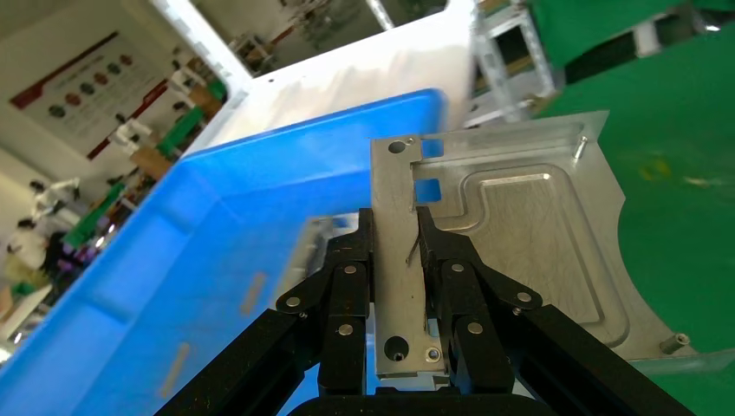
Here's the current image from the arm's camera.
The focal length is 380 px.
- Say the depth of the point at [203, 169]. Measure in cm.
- around 47.8 centimeters
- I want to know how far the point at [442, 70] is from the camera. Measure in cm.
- around 50.3 centimeters
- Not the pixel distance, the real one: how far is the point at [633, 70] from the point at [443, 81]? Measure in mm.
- around 472 millimeters
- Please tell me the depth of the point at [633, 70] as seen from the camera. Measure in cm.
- around 70.6 centimeters
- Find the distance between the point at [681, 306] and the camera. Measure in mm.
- around 431 millimeters
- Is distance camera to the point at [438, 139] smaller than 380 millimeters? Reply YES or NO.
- YES
